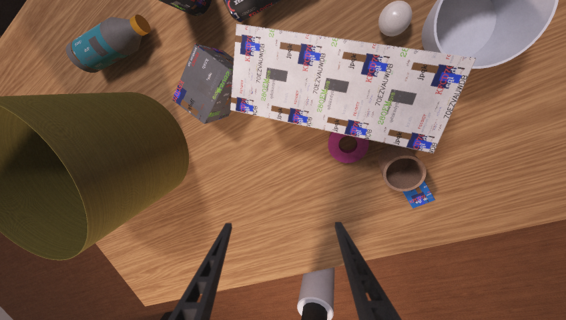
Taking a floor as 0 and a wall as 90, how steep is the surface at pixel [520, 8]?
82 degrees
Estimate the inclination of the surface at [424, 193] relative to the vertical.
90 degrees
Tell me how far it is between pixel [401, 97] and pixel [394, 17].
13.8 centimetres
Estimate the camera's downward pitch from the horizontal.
66 degrees
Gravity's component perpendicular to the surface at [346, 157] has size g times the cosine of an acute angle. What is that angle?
1 degree
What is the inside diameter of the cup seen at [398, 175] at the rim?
5.1 centimetres
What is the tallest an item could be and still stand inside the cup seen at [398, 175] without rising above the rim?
6.3 centimetres
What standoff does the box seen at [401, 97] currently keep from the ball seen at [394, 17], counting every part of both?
3.0 centimetres
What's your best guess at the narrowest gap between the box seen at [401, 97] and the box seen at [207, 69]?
2.8 centimetres
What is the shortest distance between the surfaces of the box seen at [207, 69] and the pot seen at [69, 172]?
8.5 centimetres
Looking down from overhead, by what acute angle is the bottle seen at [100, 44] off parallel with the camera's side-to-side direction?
18 degrees
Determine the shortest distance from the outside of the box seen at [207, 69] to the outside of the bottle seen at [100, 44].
12.6 centimetres
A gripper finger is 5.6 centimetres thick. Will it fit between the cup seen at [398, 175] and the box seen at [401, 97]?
no
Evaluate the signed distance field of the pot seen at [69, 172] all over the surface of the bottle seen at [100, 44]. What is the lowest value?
4.6 centimetres
